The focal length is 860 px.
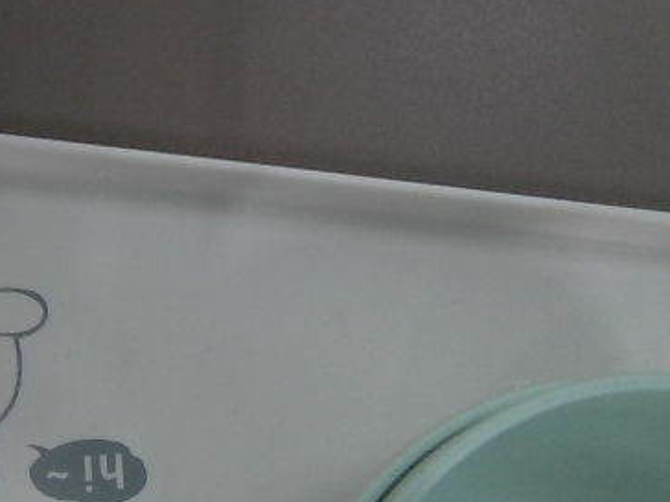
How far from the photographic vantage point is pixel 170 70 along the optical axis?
22.1 cm

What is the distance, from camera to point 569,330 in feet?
0.778

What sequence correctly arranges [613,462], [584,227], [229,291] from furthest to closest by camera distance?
[584,227], [229,291], [613,462]

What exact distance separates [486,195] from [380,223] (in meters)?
0.029

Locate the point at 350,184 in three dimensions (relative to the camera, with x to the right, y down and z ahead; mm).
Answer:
(4, -17, 224)

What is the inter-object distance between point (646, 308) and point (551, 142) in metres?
0.052

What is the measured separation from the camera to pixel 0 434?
7.92 inches

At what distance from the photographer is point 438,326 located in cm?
22.9

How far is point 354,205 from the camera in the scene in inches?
8.88

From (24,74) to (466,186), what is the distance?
11.9cm

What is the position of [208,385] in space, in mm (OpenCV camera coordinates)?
(-32, 34, 214)

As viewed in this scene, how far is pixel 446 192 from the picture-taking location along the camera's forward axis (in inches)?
9.01

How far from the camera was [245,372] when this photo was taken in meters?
0.216

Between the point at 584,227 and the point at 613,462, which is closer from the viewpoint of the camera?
the point at 613,462

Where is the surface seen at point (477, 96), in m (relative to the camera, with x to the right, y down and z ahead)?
(0.038, -0.042, 0.240)

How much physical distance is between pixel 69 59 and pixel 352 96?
0.074 m

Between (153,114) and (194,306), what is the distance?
5.1 centimetres

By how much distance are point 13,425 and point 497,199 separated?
0.449 feet

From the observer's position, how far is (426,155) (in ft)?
0.770

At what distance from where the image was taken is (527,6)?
0.246 metres

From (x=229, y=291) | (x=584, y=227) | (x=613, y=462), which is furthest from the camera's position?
(x=584, y=227)

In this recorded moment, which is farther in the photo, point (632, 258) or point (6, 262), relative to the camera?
point (632, 258)
